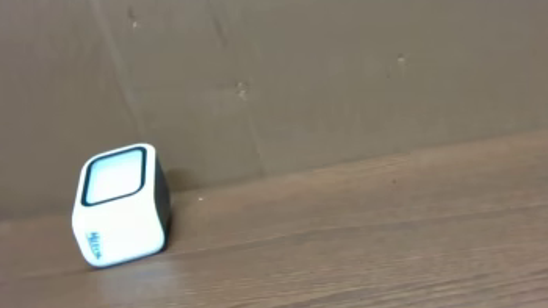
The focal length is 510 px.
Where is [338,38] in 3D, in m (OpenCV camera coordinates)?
(0.074, -0.130, 0.576)

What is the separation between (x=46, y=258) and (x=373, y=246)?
0.39 meters

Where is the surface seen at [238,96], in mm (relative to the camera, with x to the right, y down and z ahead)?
(-41, -69, 626)

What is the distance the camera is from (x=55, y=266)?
58.3cm

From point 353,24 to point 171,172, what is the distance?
1.002 ft

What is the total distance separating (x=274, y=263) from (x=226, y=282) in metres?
0.05

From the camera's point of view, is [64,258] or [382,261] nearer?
[382,261]

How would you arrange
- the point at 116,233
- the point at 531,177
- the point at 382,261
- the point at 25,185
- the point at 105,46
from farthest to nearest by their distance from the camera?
the point at 25,185
the point at 105,46
the point at 116,233
the point at 531,177
the point at 382,261

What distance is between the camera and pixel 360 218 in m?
0.50

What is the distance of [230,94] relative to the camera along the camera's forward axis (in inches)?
24.67

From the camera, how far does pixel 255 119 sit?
2.080 feet

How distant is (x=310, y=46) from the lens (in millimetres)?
585

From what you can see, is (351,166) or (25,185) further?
(25,185)

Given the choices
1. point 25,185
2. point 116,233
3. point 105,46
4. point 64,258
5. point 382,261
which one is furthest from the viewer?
point 25,185

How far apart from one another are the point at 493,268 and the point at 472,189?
0.13m

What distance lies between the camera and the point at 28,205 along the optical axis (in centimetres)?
75.5

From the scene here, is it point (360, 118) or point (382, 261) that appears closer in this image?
point (382, 261)

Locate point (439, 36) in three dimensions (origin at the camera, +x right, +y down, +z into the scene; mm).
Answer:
(182, -128, 554)

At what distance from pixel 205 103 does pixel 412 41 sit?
0.26 meters

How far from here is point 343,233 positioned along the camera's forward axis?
0.48 metres

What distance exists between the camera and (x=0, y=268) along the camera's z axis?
0.62 metres

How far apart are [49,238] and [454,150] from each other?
0.52 metres

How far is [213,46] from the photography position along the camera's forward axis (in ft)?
1.99
